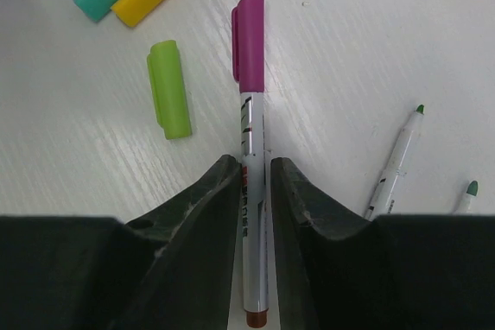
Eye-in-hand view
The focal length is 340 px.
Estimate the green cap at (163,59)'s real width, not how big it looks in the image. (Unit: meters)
0.014 m.
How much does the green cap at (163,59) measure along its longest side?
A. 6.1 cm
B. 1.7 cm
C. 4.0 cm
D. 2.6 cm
C.
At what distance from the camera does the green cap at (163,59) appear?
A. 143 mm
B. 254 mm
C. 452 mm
A.
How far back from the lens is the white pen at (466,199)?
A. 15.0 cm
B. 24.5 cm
A.
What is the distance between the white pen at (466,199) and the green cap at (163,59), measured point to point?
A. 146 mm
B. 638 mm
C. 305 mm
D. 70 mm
A.
